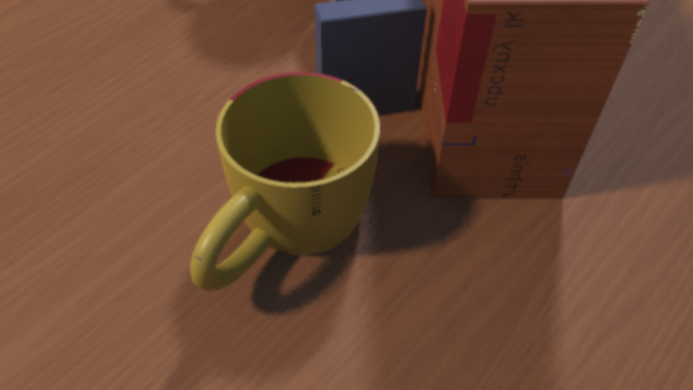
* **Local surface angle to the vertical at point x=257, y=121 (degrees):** 3 degrees
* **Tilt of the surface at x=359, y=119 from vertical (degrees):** 1 degree
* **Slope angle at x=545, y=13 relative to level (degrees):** 90 degrees
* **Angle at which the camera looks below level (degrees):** 50 degrees
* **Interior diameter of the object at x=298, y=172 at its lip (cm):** 6.6 cm
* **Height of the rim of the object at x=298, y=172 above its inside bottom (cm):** 5.0 cm
